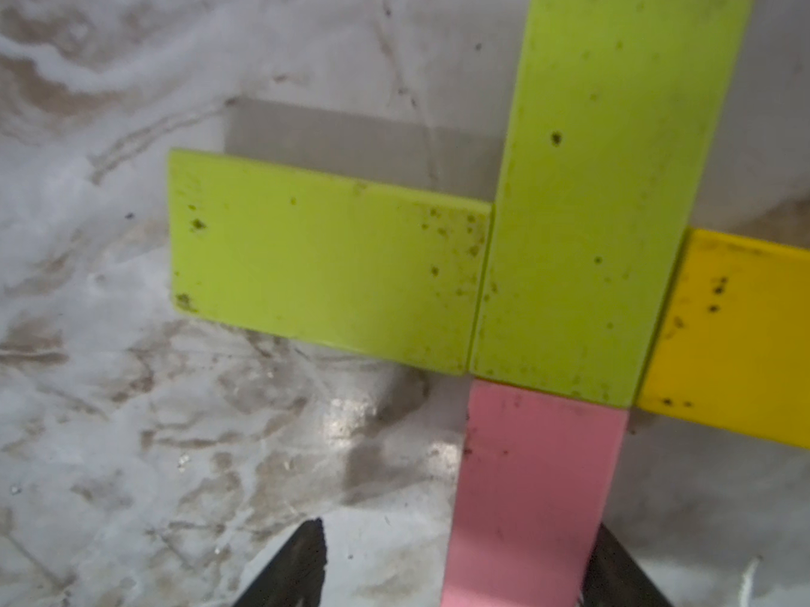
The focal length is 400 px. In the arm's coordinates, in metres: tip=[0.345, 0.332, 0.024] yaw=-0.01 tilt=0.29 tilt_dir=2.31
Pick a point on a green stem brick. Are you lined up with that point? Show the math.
Green stem brick: pixel (613, 187)
Where the gripper would land: (453, 541)
Gap right in the image ≈ 0.026 m
Gap up in the image ≈ 0.075 m
Image right, in the arm's axes = (cos(yaw), sin(yaw)) = (cos(-0.01), sin(-0.01)) = (1.000, -0.010)
Image up, in the arm's axes = (-sin(yaw), cos(yaw)) = (0.010, 1.000)
Move = gap right · image right + gap up · image up = 0.026 · (1.000, -0.010) + 0.075 · (0.010, 1.000) = (0.027, 0.075) m
Target = tip + move = (0.345, 0.332) + (0.027, 0.075) = (0.372, 0.407) m
Length of the move = √(0.027² + 0.075²) = 0.080 m
Lined up (within 0.02 m)? 0.080 ≥ 0.02, so no
